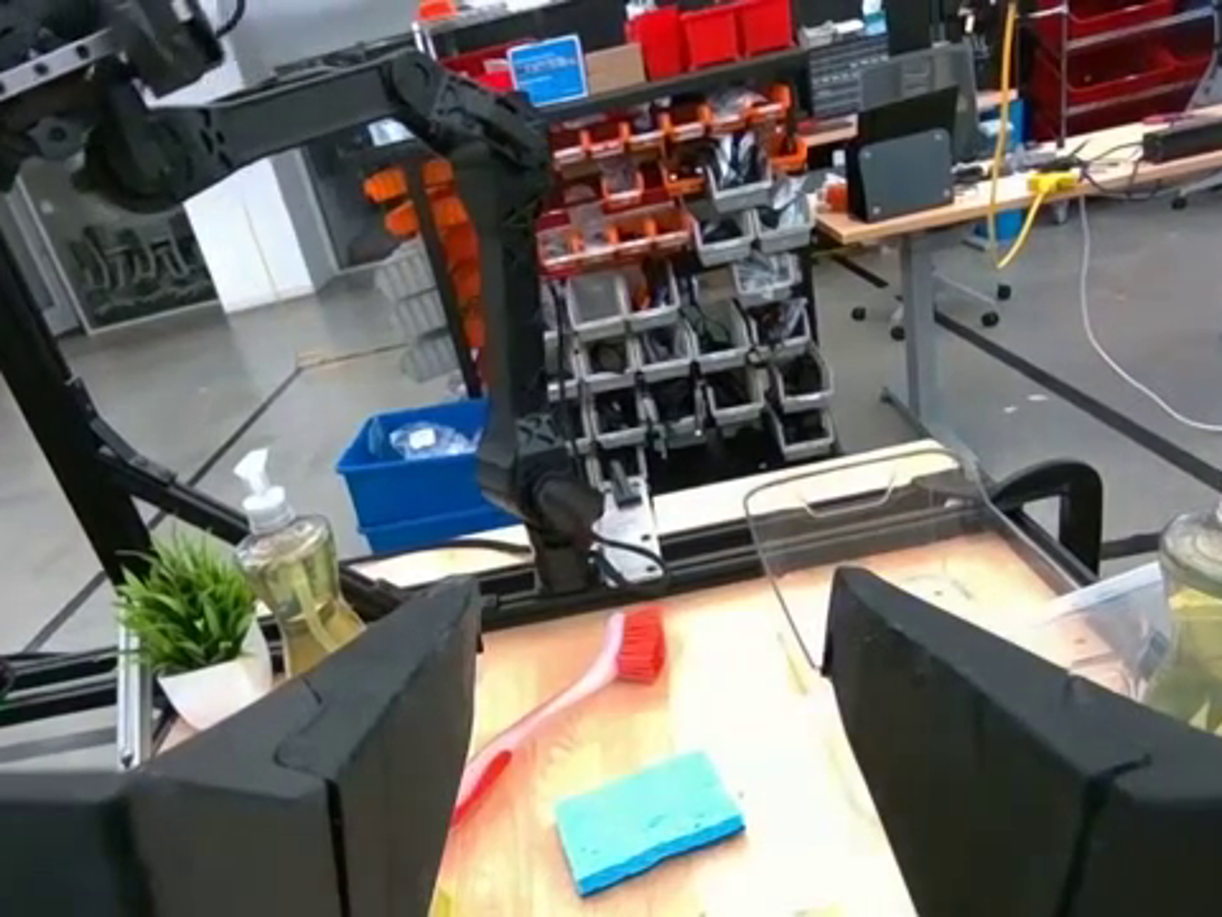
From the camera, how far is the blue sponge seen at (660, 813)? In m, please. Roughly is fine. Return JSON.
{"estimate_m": 0.49}
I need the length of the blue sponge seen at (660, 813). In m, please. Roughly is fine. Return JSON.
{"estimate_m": 0.10}
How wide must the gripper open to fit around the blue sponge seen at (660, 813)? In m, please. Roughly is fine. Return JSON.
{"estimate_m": 0.05}
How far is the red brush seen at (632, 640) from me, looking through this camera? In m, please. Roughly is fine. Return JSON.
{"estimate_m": 0.63}
